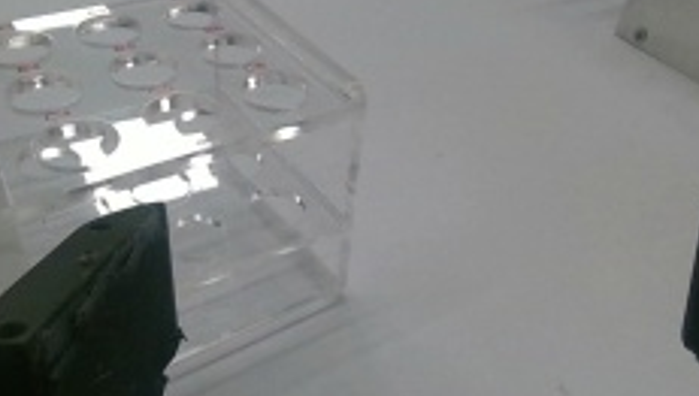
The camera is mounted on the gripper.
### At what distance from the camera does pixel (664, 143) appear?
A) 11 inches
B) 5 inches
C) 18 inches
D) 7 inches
A

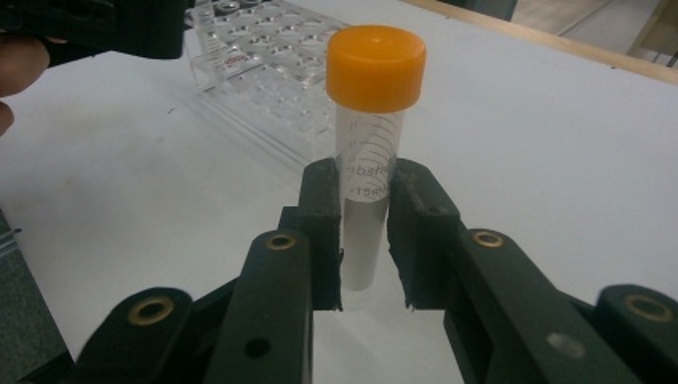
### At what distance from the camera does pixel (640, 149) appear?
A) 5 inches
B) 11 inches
B

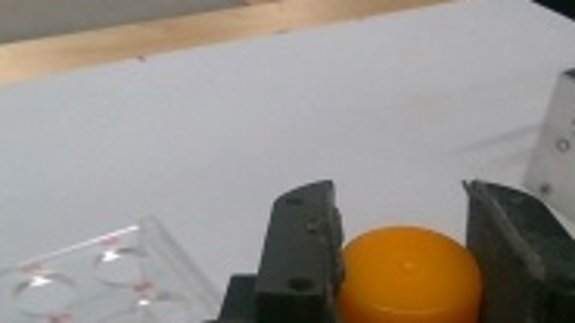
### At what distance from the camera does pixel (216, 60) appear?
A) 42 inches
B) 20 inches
B

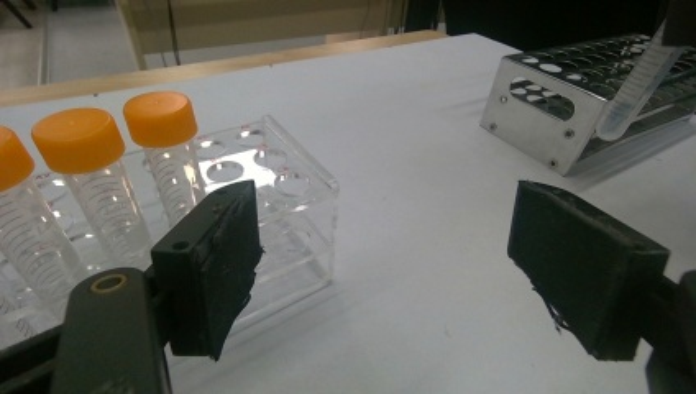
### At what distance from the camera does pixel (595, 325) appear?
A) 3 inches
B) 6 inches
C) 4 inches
A

